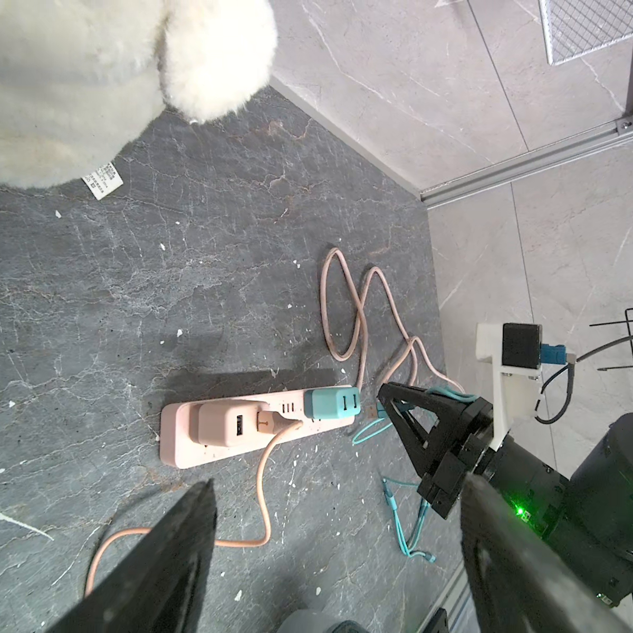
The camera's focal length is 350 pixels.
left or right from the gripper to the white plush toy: left
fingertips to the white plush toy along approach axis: 4 inches
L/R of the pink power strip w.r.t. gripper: left
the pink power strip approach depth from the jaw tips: 5 inches
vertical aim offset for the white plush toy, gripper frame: 4 inches up
